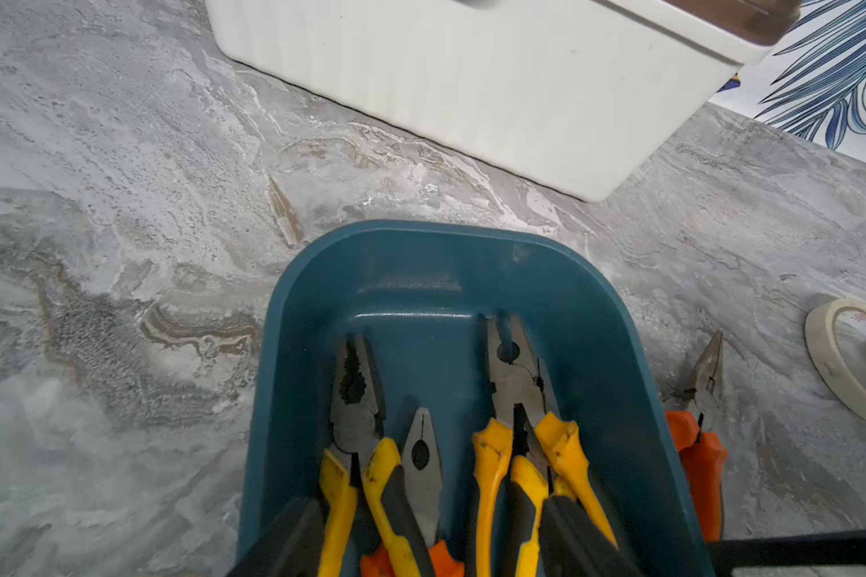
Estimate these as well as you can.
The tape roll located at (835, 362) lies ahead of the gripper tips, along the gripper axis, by 0.173 m.
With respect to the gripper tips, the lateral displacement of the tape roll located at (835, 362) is 0.300 m right.
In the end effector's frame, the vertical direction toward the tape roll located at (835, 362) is down.
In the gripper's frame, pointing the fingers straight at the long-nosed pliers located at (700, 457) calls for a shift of 0.135 m right and 0.063 m down.
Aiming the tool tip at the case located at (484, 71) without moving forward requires 0.032 m right and 0.101 m up.
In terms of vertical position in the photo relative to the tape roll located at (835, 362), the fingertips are further down.
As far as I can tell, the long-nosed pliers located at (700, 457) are 0.193 m from the camera.
